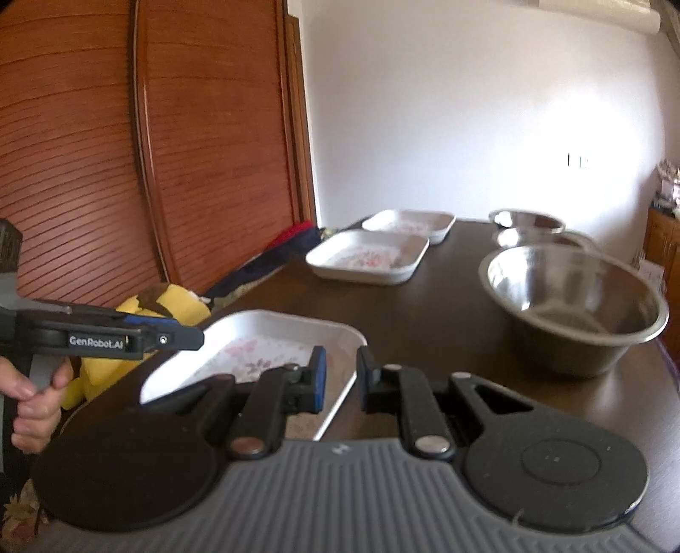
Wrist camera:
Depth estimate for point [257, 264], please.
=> around 1.030 meters
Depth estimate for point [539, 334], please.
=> around 0.160 meters
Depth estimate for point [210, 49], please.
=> around 0.740 meters
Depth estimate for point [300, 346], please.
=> around 0.251 meters
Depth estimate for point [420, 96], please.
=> around 1.668 meters
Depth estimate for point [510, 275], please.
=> around 0.253 meters
